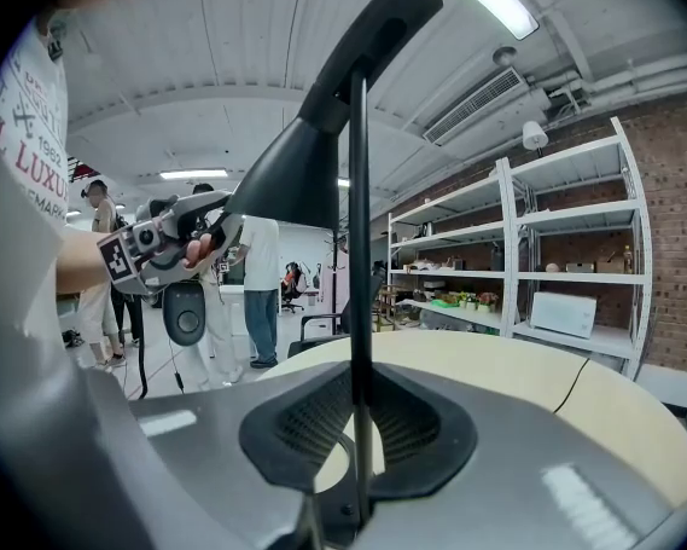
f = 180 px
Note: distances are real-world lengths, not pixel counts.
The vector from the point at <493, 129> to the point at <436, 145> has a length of 0.70m.
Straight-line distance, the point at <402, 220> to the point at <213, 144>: 3.19m.
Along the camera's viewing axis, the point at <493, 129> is 1.20m out.
